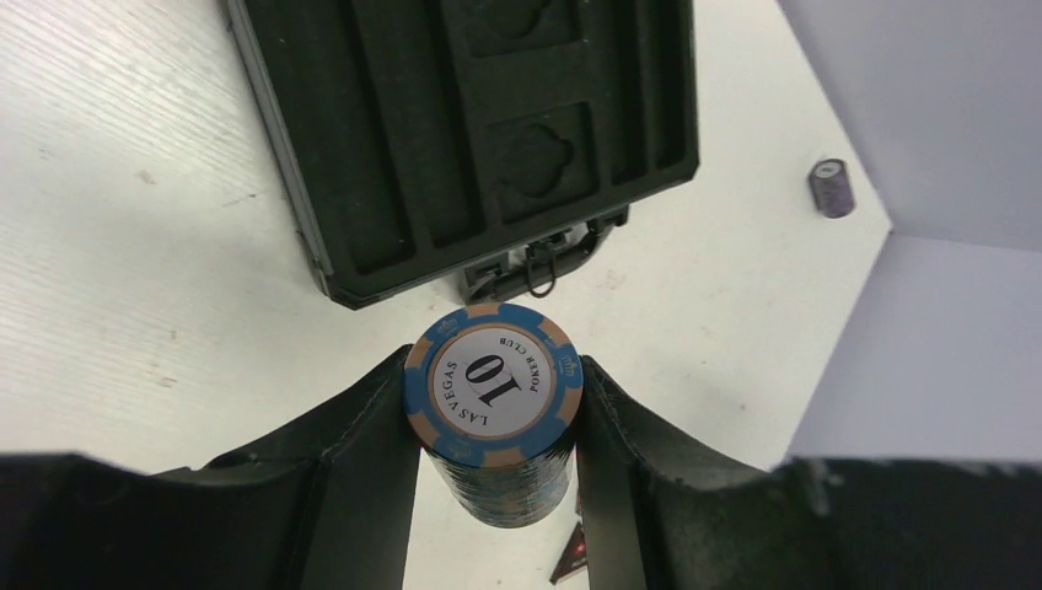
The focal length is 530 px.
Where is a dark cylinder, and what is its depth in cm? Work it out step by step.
Location: (832, 187)
Endpoints: (823, 159), (838, 218)
Apparent span = √((838 − 823)² + (218 − 159)²) = 61 px
Real span ≈ 7.8 cm
Distance = focal length × real span ÷ apparent span = 530 × 7.8 ÷ 61 = 67.8 cm
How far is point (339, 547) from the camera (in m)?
0.077
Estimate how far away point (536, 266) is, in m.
0.429
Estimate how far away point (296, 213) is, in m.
0.313
